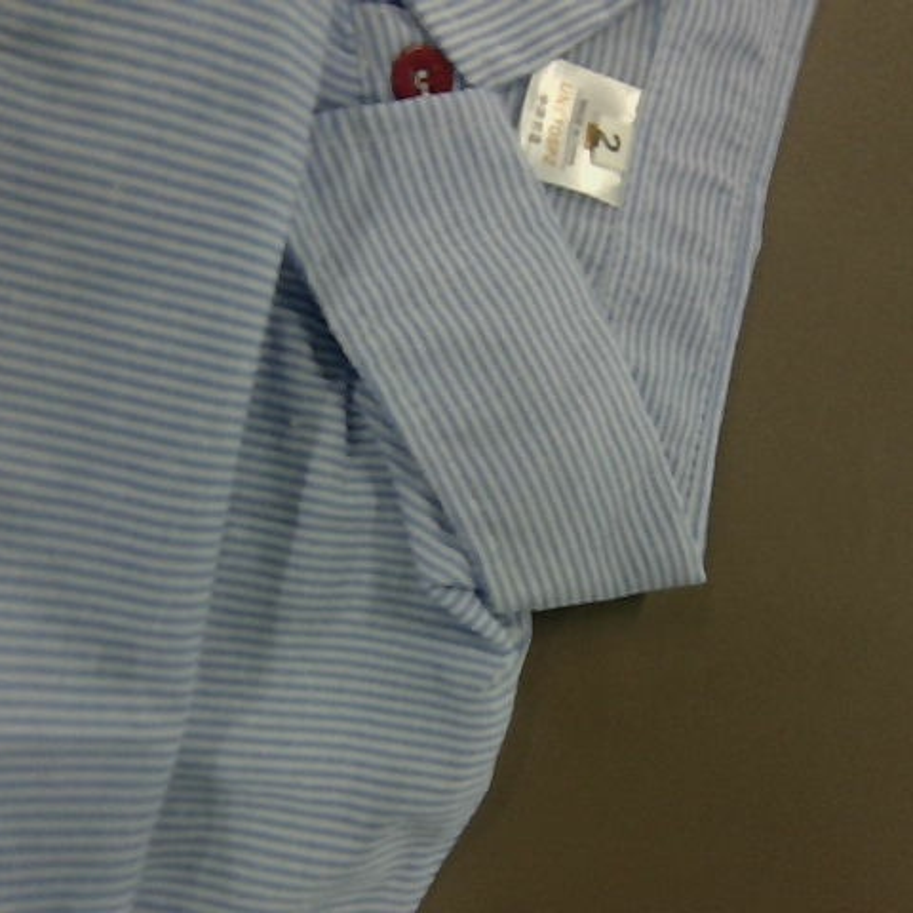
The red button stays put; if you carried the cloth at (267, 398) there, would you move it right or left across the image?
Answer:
right
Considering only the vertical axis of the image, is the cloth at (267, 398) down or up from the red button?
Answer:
down
